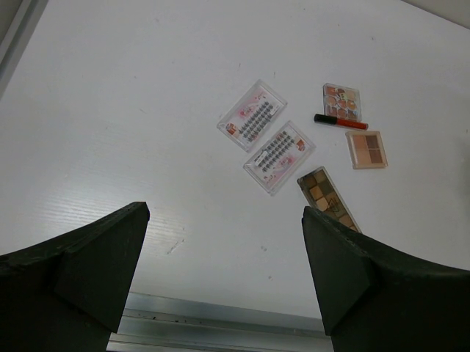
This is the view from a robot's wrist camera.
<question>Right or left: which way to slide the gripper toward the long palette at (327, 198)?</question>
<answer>Right for the long palette at (327, 198).</answer>
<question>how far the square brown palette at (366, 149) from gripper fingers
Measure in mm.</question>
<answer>Approximately 437 mm.</answer>
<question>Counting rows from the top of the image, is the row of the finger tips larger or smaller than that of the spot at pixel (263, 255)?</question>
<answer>The row number is smaller for the finger tips.</answer>
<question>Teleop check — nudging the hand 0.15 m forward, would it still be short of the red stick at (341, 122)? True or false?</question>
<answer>True.</answer>
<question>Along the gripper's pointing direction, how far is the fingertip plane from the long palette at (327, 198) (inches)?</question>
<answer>7.3 in from the fingertips.</answer>
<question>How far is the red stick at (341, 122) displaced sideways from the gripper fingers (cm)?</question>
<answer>Maybe 19.0 cm right.</answer>
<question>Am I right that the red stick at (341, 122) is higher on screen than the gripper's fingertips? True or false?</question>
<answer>True.</answer>
